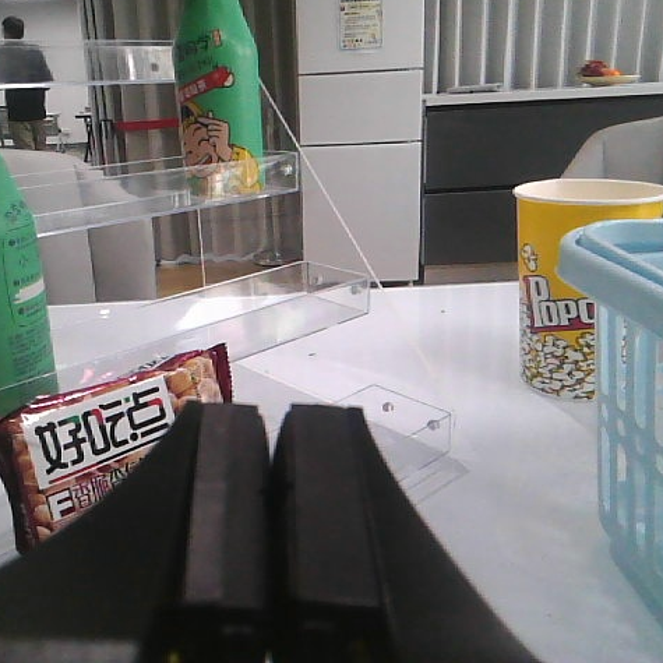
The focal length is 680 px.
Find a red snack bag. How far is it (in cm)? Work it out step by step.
Pixel: (60, 450)
Opposite edges: (4, 486), (231, 383)
Span in the image = sqrt((231 - 4)**2 + (486 - 383)**2) = 249 px
Real span ~ 13.5 cm
Distance = focal length * real span / span in the image = 680 * 13.5 / 249 = 36.9 cm
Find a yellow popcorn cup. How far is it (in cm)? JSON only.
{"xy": [557, 341], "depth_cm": 58.4}
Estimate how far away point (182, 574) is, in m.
0.073
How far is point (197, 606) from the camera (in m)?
0.070
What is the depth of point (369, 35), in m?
3.182
